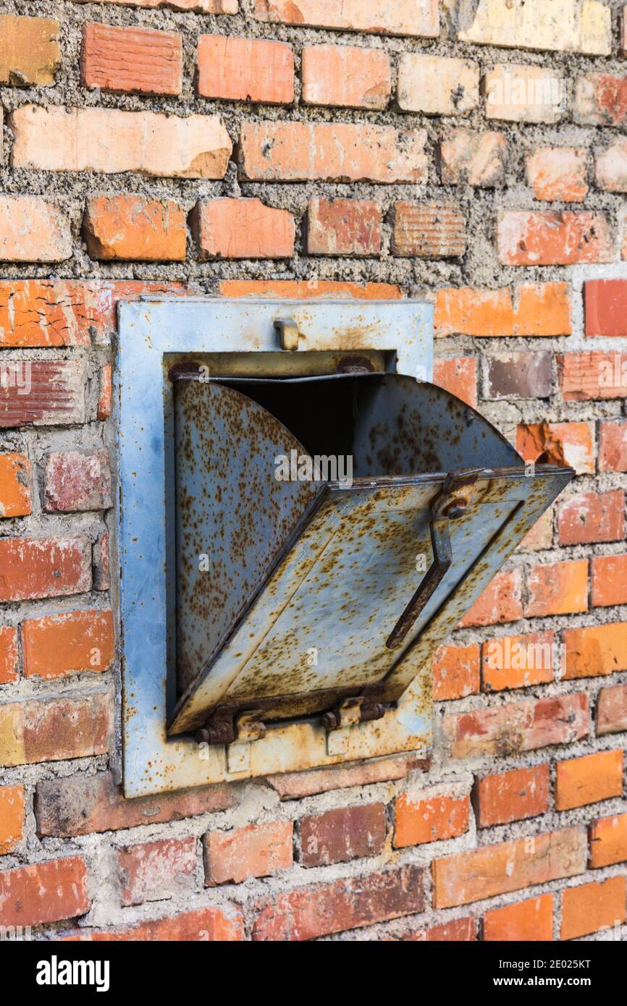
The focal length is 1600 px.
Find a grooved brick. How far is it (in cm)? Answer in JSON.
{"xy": [120, 143], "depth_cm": 163.9}
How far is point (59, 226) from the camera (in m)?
1.622
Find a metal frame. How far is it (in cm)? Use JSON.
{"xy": [156, 535], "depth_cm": 169.2}
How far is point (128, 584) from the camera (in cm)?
168.6
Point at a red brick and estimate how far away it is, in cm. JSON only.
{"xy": [111, 806], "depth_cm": 172.3}
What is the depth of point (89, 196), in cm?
163.2
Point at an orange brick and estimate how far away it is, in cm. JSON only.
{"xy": [330, 152], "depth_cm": 173.6}
